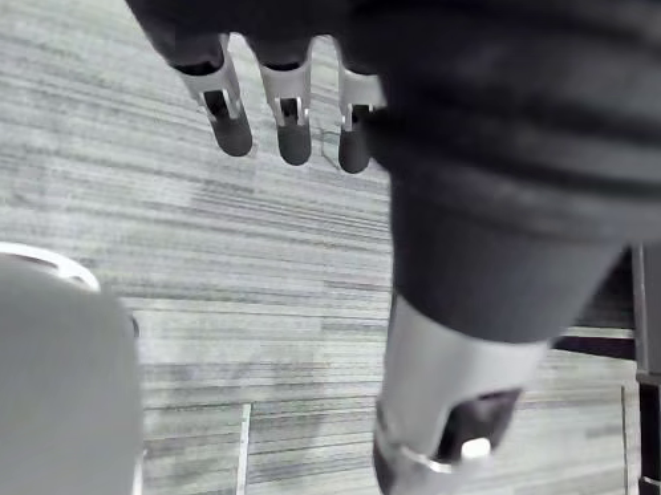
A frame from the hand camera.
Q: whats closer to the camera the surface at 86,138 or the surface at 327,431
A: The surface at 86,138
Q: Need depth of the surface at 503,305 from the camera.
A: 0.067 metres
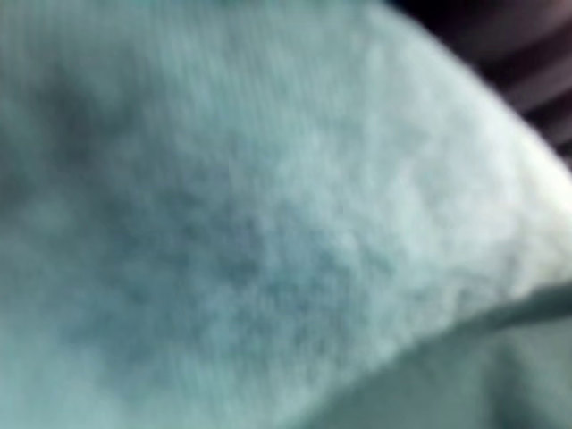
Q: Need depth of the surface at 27,341 from the camera.
A: 0.079 metres
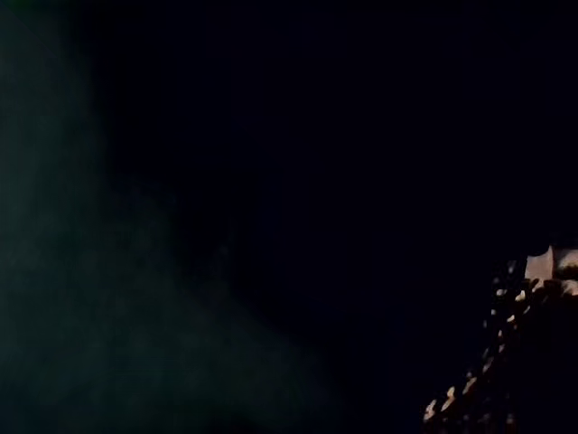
Q: Need depth of the surface at 54,173 from the camera.
A: 0.039 metres
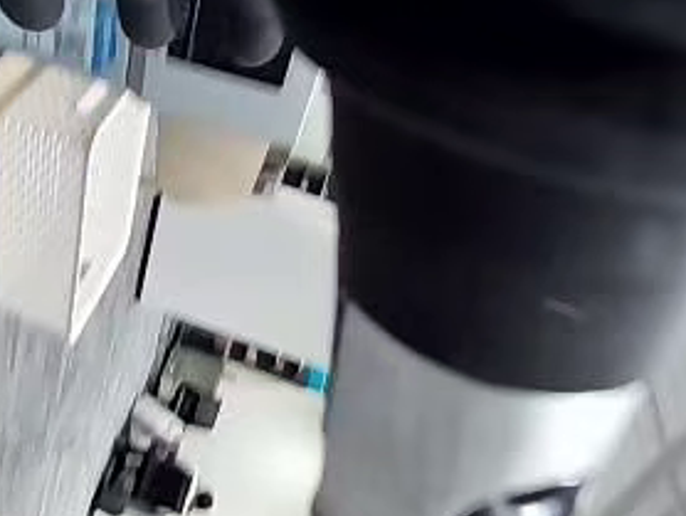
Q: Need depth of the surface at 117,141 from the camera.
A: 1.014 metres
